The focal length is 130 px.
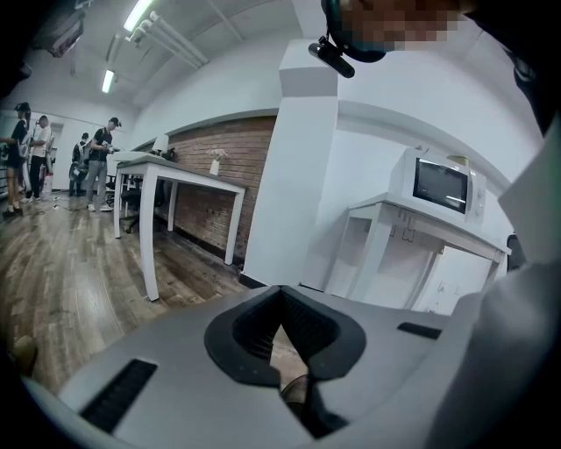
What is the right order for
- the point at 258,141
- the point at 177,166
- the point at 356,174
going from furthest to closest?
the point at 258,141 > the point at 356,174 > the point at 177,166

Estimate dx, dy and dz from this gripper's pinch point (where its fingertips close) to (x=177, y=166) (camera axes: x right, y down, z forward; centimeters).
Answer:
(-49.4, -32.2, 39.8)

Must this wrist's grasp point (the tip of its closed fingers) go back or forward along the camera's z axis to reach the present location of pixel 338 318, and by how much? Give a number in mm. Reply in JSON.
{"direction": "back", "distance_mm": 55}

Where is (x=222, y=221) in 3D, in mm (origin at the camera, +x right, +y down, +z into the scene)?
(-567, -10, 1242)

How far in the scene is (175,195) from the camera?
1.51 m

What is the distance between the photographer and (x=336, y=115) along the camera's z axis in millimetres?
688

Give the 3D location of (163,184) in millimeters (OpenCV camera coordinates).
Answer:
(-1710, -558, 1536)

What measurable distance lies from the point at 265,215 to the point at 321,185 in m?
0.40

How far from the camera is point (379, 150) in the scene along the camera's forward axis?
2.452ft

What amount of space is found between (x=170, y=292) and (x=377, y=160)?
1.64m

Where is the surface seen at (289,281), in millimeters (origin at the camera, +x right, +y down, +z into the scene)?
(66, 394, 829)

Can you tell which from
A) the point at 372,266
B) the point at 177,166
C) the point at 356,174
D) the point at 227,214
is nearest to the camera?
the point at 372,266

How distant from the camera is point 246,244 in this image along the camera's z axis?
45.56 inches

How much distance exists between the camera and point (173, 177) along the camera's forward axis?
1.691ft

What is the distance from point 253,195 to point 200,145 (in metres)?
1.05

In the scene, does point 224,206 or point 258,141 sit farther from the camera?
point 224,206

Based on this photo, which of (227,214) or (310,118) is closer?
(310,118)

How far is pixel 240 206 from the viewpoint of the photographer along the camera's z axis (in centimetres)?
111.3

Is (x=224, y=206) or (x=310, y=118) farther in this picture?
(x=224, y=206)

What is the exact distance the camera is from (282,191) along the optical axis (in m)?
0.81

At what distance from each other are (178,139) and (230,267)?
79.27 inches

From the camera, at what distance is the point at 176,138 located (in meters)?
1.53

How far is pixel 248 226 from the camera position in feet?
3.74

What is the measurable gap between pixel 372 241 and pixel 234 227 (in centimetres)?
103.8

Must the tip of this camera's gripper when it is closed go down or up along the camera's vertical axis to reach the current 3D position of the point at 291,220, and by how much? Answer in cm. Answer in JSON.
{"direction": "up", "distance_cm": 6.5}

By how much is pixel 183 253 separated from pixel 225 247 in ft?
1.46

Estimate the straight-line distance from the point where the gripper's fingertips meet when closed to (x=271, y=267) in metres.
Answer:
0.80
